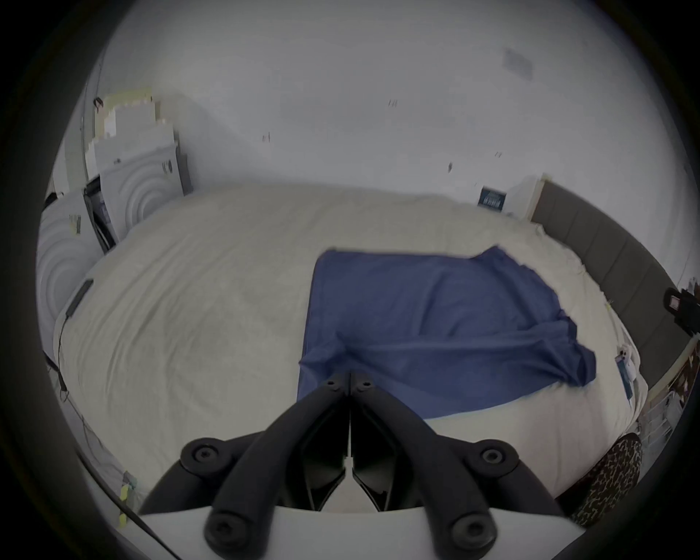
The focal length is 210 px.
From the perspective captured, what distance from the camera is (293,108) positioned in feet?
2.55

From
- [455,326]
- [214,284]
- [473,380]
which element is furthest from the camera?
[214,284]

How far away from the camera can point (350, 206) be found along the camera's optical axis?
70.7 centimetres

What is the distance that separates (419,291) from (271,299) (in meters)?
0.27

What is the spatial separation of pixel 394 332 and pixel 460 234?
1.547ft

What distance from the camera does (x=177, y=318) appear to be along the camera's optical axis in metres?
0.28

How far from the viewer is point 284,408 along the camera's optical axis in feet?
0.69

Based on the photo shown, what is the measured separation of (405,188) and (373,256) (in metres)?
0.74

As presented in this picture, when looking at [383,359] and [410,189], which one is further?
[410,189]

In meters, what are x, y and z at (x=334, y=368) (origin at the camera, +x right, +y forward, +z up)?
(-0.021, 0.259, -0.117)

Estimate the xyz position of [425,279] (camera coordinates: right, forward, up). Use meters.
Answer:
(0.156, 0.413, 0.002)

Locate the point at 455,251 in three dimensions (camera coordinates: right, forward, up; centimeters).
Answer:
(28.6, 51.5, 8.1)

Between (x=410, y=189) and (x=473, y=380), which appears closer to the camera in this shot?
(x=473, y=380)

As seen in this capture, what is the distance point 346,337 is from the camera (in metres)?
0.30

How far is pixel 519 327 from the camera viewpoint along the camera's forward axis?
323 millimetres

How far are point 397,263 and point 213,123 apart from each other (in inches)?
51.73

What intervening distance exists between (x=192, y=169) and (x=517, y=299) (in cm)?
173.6

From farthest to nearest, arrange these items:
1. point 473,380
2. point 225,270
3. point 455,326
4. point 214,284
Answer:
point 225,270, point 214,284, point 455,326, point 473,380

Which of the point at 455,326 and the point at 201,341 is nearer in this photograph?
the point at 201,341

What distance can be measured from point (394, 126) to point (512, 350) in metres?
1.03

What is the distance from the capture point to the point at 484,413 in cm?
20.9

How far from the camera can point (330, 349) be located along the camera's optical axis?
0.897 feet

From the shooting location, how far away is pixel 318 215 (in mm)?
627
